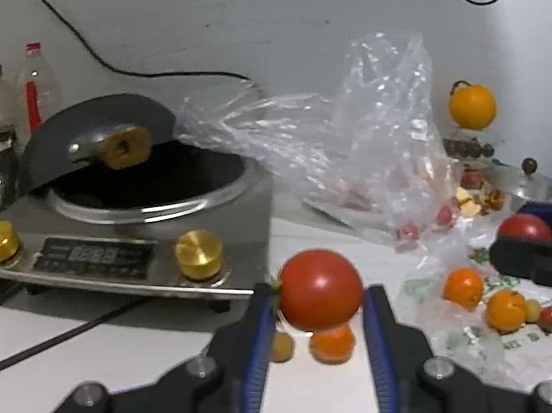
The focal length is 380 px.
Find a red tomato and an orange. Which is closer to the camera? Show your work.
Red tomato: pixel (320, 283), depth ≈ 11.0 cm
Orange: pixel (464, 283), depth ≈ 35.8 cm
Compare the depths: 11.0 < 35.8
Answer: red tomato
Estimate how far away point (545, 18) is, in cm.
73.0
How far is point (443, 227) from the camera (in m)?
0.518
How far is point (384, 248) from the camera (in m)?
0.493
